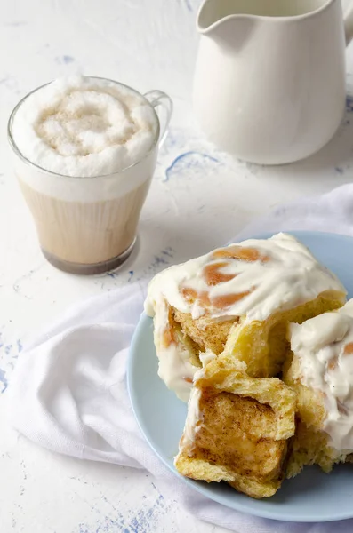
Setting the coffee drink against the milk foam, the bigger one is the coffee drink.
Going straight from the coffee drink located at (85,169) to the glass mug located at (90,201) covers 2.4 centimetres.
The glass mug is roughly 9.0 centimetres across.
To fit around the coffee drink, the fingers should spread 7.7 centimetres.
